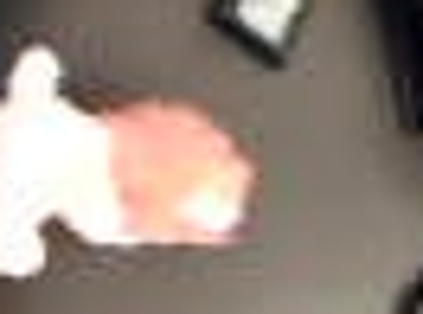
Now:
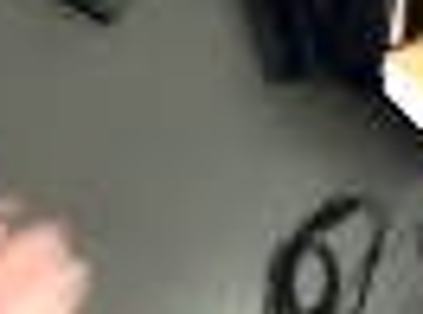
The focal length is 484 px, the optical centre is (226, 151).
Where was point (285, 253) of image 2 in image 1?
[410, 294]
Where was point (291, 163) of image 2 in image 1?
[422, 210]
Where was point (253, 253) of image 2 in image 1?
[381, 291]
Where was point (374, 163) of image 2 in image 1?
out of view
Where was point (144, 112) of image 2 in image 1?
[302, 152]
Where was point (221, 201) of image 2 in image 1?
[360, 241]
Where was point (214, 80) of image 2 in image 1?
[361, 126]
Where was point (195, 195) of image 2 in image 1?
[340, 233]
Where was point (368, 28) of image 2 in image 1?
out of view
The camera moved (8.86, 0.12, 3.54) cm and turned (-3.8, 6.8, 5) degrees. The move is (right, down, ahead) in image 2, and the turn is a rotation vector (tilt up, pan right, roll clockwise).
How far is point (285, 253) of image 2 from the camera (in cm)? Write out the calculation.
Match in image 1: (410, 294)
Lens distortion: too large to triangulate
Depth ≈ 48.7 cm
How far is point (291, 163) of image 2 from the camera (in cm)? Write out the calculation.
Match in image 1: (422, 210)
Lens distortion: too large to triangulate
Depth ≈ 51.0 cm
